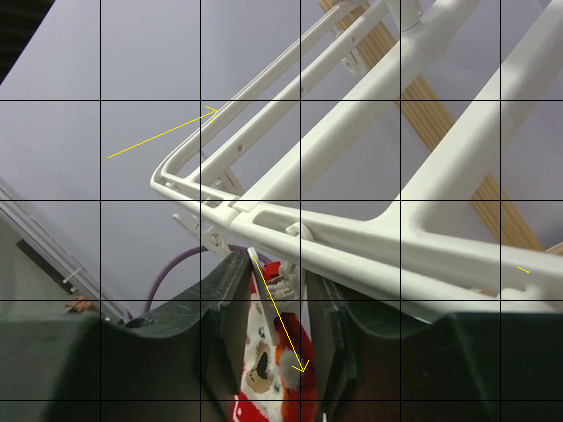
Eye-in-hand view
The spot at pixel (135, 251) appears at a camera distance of 0.786 m.
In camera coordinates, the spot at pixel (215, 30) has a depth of 0.578 m.
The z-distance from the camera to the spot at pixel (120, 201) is 0.741 m.
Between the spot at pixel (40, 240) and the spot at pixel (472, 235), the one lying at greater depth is the spot at pixel (40, 240).
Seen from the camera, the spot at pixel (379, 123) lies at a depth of 0.620 m.
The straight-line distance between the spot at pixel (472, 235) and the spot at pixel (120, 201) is 0.710 m.
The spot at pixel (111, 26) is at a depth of 0.608 m.
